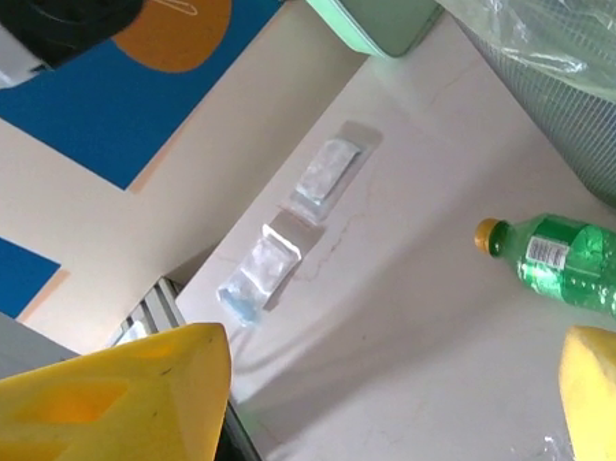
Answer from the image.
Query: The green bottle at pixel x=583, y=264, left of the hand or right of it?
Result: Going by the photo, right.
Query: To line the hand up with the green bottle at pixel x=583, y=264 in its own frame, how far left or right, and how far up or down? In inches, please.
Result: It's 5.2 inches right and 6.2 inches down.
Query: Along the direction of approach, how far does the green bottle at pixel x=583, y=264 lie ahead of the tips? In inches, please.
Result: It's 9.0 inches.
